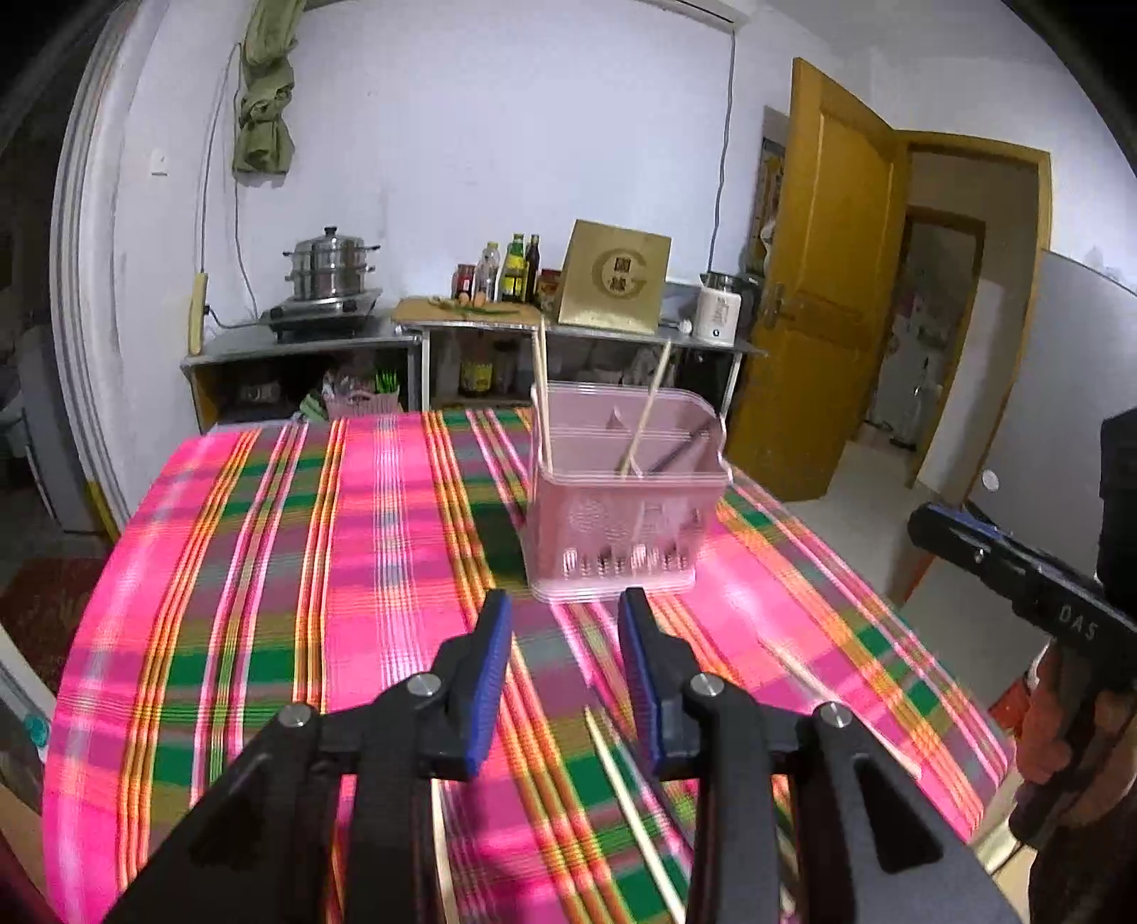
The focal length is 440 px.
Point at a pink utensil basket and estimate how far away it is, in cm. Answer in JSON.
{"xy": [602, 534], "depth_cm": 31.5}
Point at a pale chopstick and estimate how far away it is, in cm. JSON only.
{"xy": [633, 819], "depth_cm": 19.0}
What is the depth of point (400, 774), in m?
0.052
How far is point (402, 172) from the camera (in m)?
1.144
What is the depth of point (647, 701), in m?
0.075
